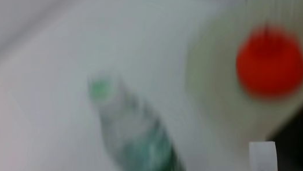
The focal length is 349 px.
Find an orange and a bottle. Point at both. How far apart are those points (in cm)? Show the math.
Orange: at (271, 62), depth ≈ 42.9 cm
Bottle: at (141, 146), depth ≈ 32.6 cm
Difference in the image plane ≈ 17.0 cm
Depth difference = 42.9 - 32.6 = 10.3 cm
Distance = √(difference in the image plane² + depth difference²) = √(17.0² + 10.3²) = 19.9 cm
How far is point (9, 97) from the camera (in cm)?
67.5
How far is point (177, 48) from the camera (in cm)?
61.4
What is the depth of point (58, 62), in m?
0.70
